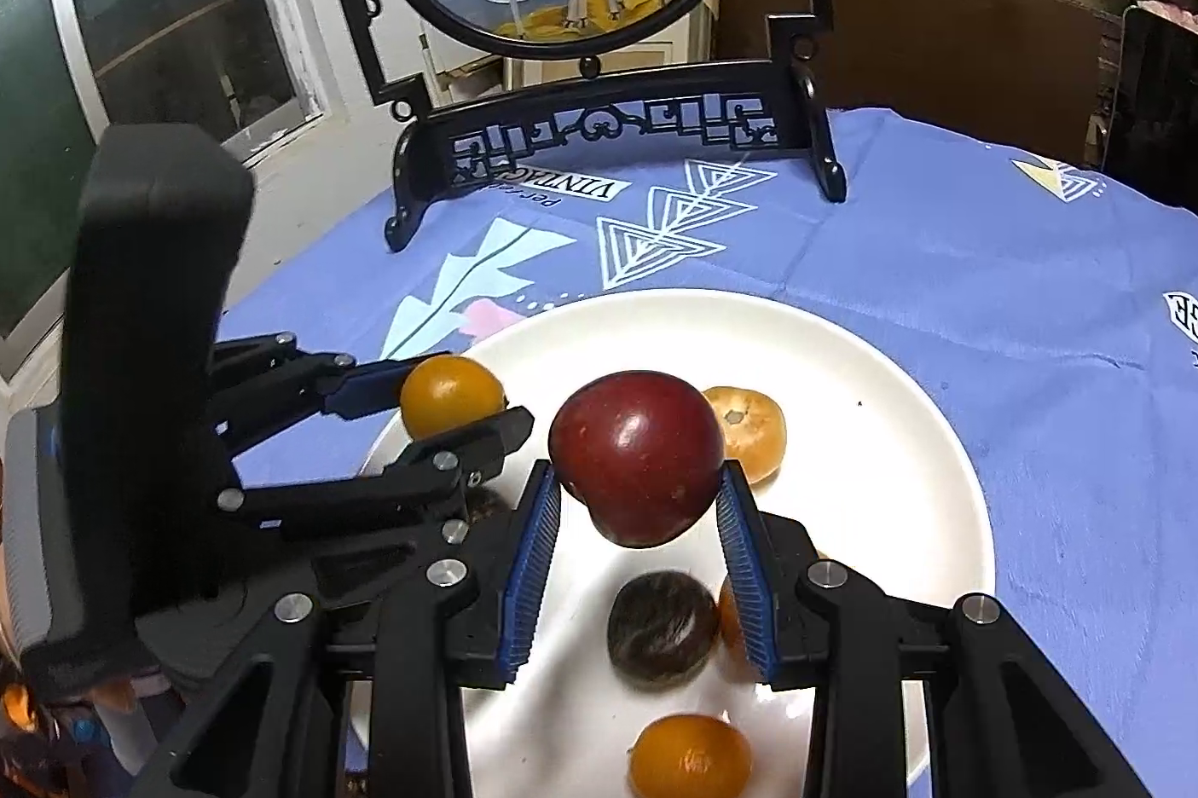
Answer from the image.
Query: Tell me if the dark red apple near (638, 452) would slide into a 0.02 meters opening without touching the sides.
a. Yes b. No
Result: b
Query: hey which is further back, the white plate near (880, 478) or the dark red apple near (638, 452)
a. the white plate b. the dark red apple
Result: a
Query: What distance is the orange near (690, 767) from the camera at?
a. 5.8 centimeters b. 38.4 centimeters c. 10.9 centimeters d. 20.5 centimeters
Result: c
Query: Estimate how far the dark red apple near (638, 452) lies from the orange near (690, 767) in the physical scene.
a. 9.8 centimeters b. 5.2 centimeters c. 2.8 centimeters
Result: a
